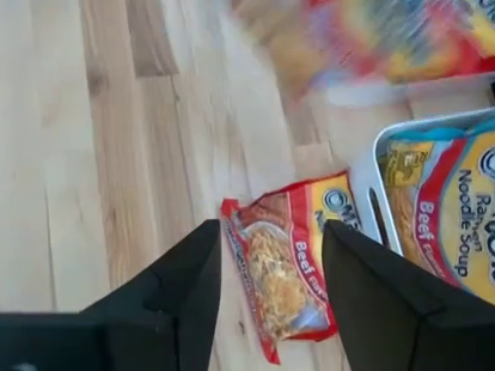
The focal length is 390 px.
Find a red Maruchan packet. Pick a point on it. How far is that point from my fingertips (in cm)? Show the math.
Where the fingertips would meet: at (275, 236), depth: about 10.9 cm
Red Maruchan packet: at (273, 227), depth: about 31.7 cm
Ahead = object depth - fingertip depth = 31.7 - 10.9 = 20.8 cm
Right of the fingertips: about 1.8 cm
Down from the fingertips: about 2.9 cm
Straight-line distance = sqrt(ahead^2 + right^2 + down^2) = sqrt(20.8^2 + 1.8^2 + 2.9^2) = 21.1 cm
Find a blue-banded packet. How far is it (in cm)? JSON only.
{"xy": [466, 176], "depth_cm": 24.8}
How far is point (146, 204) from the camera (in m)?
0.339
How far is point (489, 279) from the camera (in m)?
0.231
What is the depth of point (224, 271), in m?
0.334
